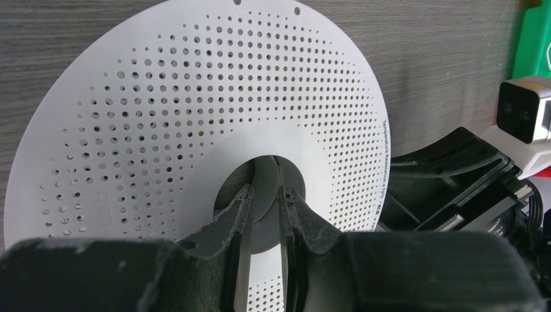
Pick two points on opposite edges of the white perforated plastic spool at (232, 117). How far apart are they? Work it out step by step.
Actual span ≈ 17.2 cm
Edges: (28, 126), (385, 111)
Span in the image = √((385 − 28)² + (126 − 111)²) = 357 px
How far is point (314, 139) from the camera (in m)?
0.15
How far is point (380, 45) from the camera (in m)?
0.25
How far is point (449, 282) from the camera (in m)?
0.03
